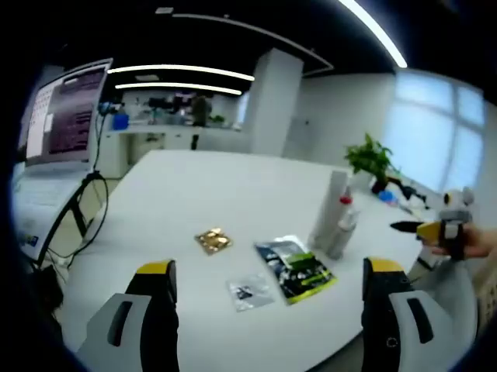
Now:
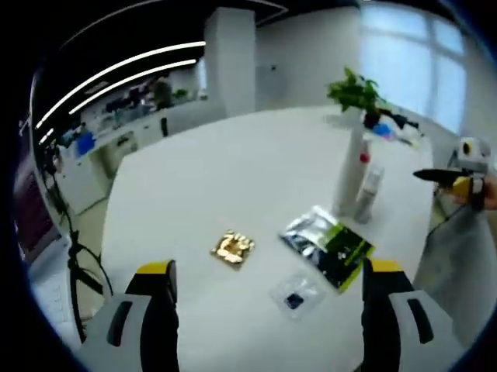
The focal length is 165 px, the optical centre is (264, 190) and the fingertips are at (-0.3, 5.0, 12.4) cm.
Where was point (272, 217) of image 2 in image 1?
[255, 231]
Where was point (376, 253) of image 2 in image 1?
[336, 285]
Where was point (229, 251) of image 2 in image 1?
[210, 240]
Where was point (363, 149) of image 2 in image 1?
[345, 193]
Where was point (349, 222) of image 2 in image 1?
[321, 254]
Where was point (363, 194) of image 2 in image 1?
[336, 230]
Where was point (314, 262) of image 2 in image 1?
[276, 272]
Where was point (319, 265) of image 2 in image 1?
[279, 276]
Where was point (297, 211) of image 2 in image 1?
[276, 234]
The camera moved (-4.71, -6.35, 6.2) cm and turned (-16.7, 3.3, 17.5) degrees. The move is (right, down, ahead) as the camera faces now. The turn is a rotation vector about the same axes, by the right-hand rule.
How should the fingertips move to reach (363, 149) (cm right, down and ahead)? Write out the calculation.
Match in image 1: (345, 193)
Lens distortion: too large to triangulate
Depth by eye: about 26.6 cm
Right of the camera: about 18.7 cm
Down from the camera: about -7.9 cm
From the fingertips = (right, down, depth) - fingertips = (18.7, -7.9, 26.6) - (-0.3, 5.0, 12.4) = (19.0, -12.9, 14.2) cm
Between the fingers? no
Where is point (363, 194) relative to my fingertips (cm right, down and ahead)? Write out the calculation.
Match in image 1: (336, 230)
Lens distortion: too large to triangulate
Depth by eye: about 26.6 cm
Right of the camera: about 18.2 cm
Down from the camera: about 0.7 cm
From the fingertips = (right, down, depth) - fingertips = (18.2, 0.7, 26.6) - (-0.3, 5.0, 12.4) = (18.5, -4.3, 14.2) cm
Between the fingers? no
